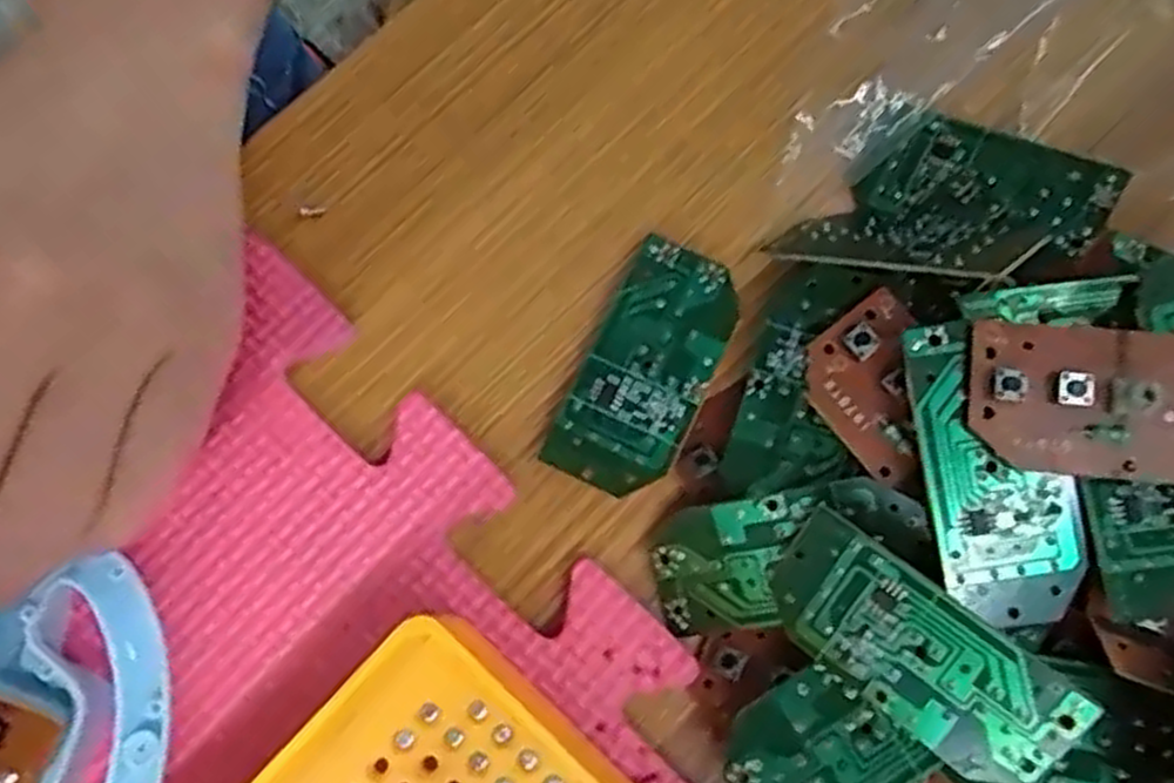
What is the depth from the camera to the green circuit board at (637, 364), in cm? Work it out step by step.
Edges: (703, 254), (591, 485)
Real size parallel to the image plane ≈ 6.0 cm
Apparent size = √((703 - 591)² + (485 - 254)²) = 257 px
Focal length ≈ 920 px
Depth = focal length · real size / apparent size = 920 · 6.0 / 257 = 21.5 cm
